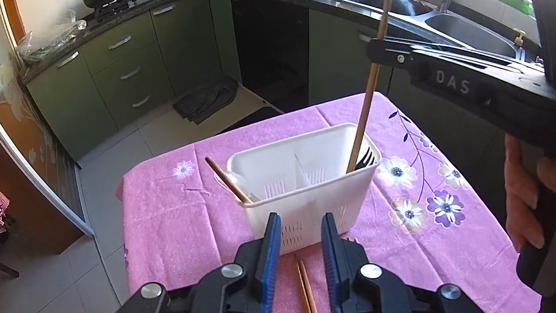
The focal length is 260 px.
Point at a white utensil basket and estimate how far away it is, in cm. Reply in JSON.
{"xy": [298, 179], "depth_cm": 29.9}
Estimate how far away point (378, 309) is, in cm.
6.3
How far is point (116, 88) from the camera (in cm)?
129.9
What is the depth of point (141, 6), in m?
1.121
